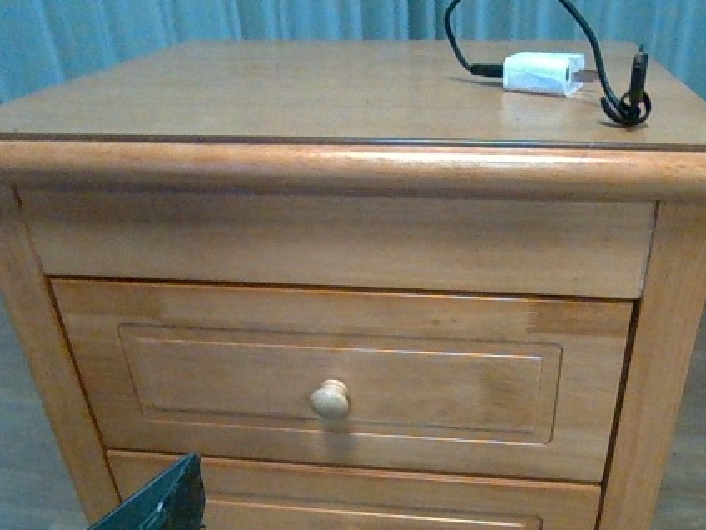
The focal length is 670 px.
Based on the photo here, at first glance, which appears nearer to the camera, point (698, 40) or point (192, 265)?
point (192, 265)

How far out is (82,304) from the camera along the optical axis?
1.496 ft

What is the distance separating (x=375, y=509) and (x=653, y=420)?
8.39 inches

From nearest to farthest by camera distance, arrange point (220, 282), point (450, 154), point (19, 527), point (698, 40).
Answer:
point (450, 154) < point (220, 282) < point (19, 527) < point (698, 40)

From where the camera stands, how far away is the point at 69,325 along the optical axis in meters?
0.466

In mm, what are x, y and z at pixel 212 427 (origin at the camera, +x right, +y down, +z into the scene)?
(-101, 118, 481)

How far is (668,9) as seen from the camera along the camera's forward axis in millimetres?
1281

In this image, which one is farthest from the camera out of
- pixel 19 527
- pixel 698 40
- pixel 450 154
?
pixel 698 40

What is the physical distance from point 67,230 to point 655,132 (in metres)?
0.353

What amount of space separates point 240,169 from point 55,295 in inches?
6.89

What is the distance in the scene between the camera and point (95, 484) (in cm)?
53.0

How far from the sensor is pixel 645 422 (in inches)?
16.01

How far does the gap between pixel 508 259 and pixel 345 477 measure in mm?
211

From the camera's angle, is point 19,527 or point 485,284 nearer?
point 485,284

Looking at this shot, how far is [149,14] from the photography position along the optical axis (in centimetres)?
147.1

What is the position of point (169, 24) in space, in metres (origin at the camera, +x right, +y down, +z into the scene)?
(-0.383, -0.502, 1.473)

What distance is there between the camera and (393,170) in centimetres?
35.7

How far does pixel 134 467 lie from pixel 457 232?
31.8 cm

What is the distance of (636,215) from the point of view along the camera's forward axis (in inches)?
13.75

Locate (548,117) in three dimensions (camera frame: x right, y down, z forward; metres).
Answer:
(0.116, -0.087, 0.391)

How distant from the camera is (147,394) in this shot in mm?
479

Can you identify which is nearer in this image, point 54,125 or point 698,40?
point 54,125

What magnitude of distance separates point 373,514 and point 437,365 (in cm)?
14.9
